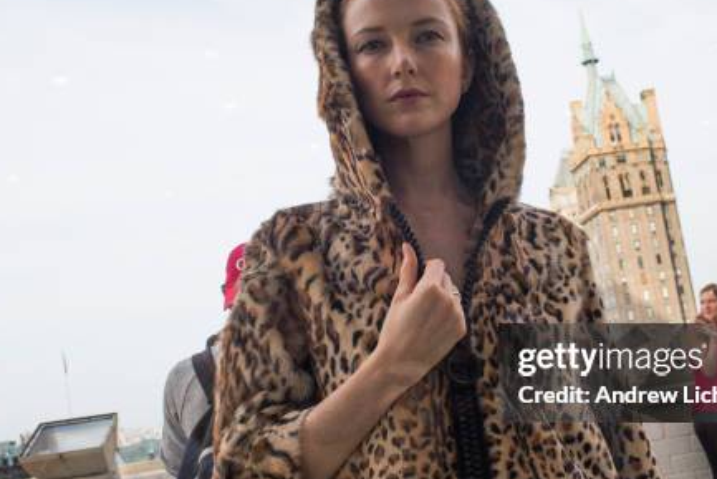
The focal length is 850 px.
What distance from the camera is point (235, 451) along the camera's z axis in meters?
0.98

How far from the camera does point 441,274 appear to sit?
0.96 meters

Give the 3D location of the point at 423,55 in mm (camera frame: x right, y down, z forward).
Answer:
(87, -246, 1146)

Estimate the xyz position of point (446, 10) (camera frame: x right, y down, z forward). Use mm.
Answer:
(121, -315, 1180)

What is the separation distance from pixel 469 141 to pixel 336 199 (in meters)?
0.27

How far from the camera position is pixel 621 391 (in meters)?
1.24

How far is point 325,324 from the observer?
1048 millimetres

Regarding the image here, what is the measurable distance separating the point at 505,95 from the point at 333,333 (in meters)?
0.47

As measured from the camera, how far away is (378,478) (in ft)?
3.22

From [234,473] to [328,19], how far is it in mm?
619

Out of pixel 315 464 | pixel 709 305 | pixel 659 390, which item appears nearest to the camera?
pixel 315 464

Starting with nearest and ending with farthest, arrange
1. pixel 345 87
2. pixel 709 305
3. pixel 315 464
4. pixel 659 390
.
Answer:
1. pixel 315 464
2. pixel 345 87
3. pixel 659 390
4. pixel 709 305

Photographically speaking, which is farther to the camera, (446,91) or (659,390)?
(659,390)

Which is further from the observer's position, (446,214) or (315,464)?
(446,214)

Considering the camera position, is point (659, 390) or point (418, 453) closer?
point (418, 453)

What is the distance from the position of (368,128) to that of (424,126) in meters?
0.09

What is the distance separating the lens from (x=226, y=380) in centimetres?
105

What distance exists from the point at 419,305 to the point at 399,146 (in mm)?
366

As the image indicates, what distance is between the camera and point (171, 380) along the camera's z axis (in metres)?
2.85

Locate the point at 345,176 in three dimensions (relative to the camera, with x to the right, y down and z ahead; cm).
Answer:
(-2, -8, 116)

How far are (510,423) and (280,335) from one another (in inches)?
11.8

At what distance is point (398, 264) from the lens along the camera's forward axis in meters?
1.07

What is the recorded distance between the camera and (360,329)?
1028 millimetres
